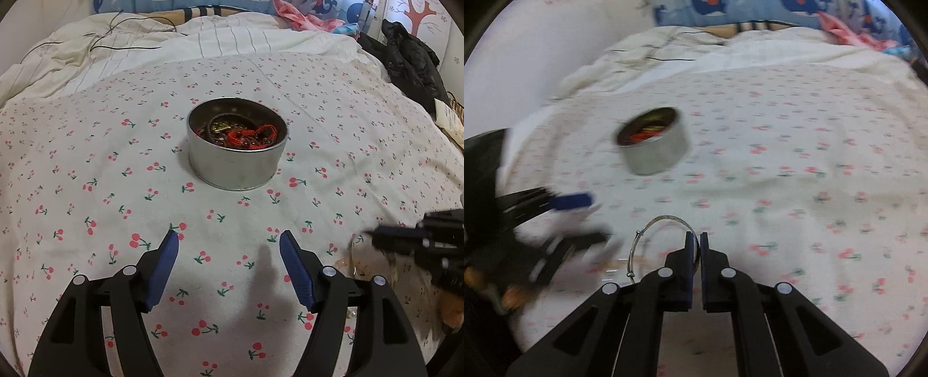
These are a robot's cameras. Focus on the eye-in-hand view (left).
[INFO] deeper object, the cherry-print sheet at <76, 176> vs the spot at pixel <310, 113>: spot at pixel <310, 113>
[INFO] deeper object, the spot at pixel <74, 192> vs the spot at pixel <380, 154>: spot at pixel <380, 154>
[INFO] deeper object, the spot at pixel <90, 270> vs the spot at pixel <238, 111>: spot at pixel <238, 111>
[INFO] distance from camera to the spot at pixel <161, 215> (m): 0.149
